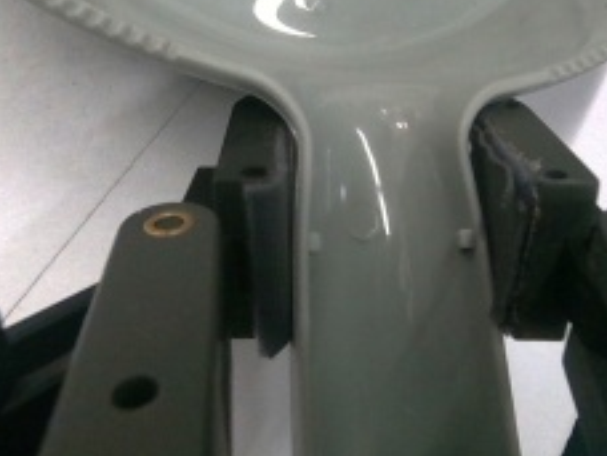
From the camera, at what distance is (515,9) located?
0.122 metres

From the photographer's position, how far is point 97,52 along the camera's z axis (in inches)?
4.51

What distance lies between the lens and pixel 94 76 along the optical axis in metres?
0.114

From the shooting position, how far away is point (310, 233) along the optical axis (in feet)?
0.295

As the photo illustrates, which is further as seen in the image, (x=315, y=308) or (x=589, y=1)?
(x=589, y=1)

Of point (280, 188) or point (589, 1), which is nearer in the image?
point (280, 188)

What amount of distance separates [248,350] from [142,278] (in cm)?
4.6

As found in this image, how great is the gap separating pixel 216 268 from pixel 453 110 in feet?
0.169

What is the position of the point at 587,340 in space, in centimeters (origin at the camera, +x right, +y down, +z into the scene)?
(3.9, 1.5, 7.8)

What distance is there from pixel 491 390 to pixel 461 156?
0.037m

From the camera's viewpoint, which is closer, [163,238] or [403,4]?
[163,238]

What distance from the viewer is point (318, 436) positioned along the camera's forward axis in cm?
8.2

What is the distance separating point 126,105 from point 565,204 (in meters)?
0.082

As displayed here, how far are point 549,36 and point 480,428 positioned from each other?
0.079 metres

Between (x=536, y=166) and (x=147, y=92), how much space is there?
75mm

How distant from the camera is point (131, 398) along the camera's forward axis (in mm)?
57

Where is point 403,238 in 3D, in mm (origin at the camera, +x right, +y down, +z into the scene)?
(16, 2, 89)

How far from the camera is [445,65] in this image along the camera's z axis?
4.37 inches

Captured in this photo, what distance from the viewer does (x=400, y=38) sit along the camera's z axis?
11.8cm

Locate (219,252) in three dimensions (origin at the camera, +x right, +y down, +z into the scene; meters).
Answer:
(-0.011, 0.003, 0.075)

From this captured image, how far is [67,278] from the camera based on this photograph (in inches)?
4.23
